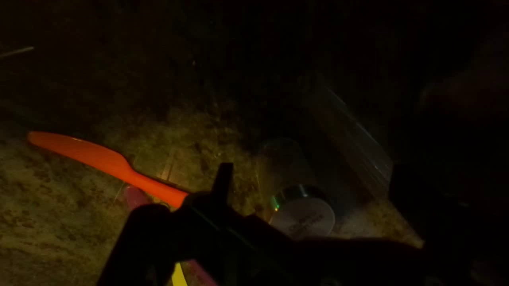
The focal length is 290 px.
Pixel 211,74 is 0.0 centimeters above the countertop.
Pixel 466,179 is 4.2 centimeters above the countertop.
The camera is 23.2 centimeters above the countertop.
